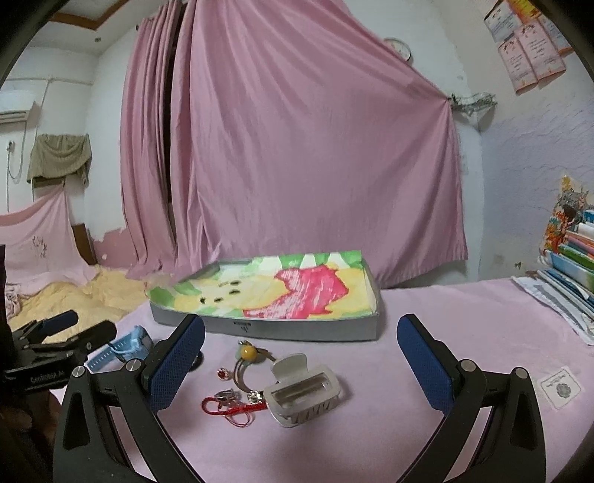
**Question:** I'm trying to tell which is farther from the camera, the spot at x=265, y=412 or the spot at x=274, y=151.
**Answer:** The spot at x=274, y=151

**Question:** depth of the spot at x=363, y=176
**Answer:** 39.8 in

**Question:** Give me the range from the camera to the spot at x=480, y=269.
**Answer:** 42.3 in

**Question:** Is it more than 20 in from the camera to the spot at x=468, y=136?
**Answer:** Yes

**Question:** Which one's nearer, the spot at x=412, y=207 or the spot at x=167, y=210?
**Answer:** The spot at x=412, y=207

